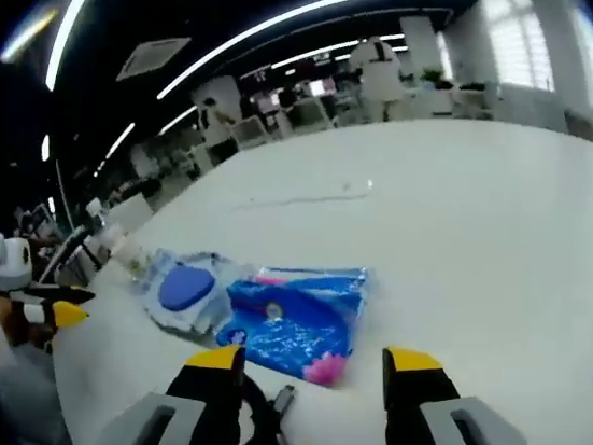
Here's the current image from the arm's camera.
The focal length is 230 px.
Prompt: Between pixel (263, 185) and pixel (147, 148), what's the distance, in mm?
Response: About 4856mm.

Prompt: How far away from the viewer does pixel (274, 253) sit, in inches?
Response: 11.3in.

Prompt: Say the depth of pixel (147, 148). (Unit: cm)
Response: It's 393.4cm away.

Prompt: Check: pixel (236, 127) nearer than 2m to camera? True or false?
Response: False.

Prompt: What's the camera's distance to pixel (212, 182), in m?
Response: Estimated at 0.762m.

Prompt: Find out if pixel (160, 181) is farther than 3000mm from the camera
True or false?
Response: True.

